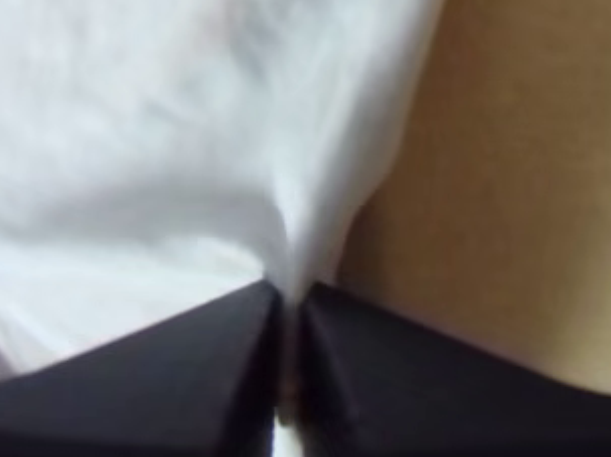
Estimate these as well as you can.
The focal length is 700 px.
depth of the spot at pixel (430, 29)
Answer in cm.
11.9 centimetres

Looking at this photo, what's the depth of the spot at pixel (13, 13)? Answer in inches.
6.0 inches

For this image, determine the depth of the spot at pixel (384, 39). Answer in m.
0.117 metres

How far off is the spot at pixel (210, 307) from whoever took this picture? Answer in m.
0.091 metres

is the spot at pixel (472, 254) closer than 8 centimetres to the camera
No

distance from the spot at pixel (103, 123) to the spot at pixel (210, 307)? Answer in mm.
78 millimetres

